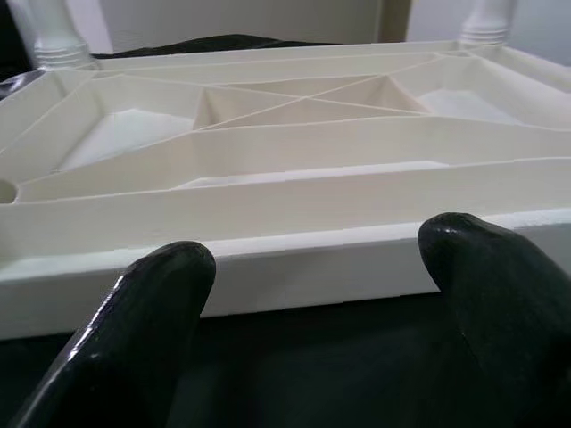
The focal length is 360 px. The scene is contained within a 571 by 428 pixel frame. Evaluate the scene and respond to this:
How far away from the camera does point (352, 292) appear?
5.41 inches

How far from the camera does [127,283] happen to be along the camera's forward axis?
6.9cm

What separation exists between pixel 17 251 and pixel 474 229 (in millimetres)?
143

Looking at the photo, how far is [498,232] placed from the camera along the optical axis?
78 millimetres

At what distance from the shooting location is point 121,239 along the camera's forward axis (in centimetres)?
12.9

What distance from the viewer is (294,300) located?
136mm

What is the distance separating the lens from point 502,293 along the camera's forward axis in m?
0.067

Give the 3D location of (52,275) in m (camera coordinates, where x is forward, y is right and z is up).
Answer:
(0.119, -0.077, -0.022)

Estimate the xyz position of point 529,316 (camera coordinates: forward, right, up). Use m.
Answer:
(0.061, 0.041, -0.018)

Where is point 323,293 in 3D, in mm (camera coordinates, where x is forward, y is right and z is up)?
(136, 14, -32)

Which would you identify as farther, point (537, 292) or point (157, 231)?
point (157, 231)

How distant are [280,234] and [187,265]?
0.173 feet

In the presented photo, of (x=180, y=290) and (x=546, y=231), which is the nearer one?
(x=180, y=290)

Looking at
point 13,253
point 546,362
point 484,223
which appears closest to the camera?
point 546,362

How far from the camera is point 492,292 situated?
7.0 centimetres

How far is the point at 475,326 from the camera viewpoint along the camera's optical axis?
76 mm

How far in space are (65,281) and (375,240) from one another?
0.343 feet

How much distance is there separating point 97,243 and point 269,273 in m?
0.062

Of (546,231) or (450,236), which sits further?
(546,231)

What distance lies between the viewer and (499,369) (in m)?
0.070

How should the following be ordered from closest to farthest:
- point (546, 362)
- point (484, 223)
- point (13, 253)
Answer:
point (546, 362) → point (484, 223) → point (13, 253)

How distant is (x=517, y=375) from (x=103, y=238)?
126 mm

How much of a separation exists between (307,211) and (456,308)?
0.192 feet
